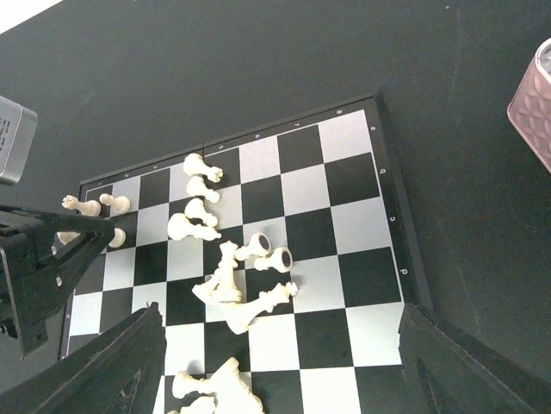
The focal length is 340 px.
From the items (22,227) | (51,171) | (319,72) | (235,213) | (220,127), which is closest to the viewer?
(22,227)

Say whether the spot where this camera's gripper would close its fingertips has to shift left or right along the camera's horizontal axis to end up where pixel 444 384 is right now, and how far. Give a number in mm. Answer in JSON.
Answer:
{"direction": "right", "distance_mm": 34}

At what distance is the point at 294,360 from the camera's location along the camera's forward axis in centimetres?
19.7

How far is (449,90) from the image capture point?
22.6 centimetres

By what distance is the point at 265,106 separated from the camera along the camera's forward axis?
281 millimetres

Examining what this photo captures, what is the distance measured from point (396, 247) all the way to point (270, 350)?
0.097 meters

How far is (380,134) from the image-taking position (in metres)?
0.219

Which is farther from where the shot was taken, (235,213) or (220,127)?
(220,127)

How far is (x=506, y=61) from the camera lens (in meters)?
0.218

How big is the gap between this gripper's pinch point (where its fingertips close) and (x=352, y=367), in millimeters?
112

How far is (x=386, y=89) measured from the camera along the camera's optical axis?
24.5cm

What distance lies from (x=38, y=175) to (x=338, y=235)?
0.352 meters

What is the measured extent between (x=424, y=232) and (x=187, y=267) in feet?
0.531

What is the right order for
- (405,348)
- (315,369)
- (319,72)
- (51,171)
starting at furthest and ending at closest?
(51,171) > (319,72) > (315,369) > (405,348)

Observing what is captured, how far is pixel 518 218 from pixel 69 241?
1.018 ft

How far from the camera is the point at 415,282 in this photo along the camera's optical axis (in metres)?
0.185

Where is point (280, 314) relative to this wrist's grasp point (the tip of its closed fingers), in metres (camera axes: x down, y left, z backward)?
(0.032, -0.002, -0.113)

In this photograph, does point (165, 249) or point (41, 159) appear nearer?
point (165, 249)

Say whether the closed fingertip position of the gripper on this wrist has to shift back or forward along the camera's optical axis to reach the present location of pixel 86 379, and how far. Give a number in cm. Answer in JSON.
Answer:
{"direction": "back", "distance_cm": 3.7}

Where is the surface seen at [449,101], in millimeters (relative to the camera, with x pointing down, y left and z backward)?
(-71, -119, -224)

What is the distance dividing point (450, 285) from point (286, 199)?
112 millimetres

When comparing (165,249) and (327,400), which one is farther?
(165,249)

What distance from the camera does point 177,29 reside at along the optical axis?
0.359 metres

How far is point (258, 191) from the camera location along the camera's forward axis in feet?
0.790

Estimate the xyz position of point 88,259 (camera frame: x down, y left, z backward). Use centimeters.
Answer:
(3.6, 13.0, -23.6)

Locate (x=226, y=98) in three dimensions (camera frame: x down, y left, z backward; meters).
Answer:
(-0.097, 0.040, -0.301)

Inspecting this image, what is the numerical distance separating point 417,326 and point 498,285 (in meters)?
0.135
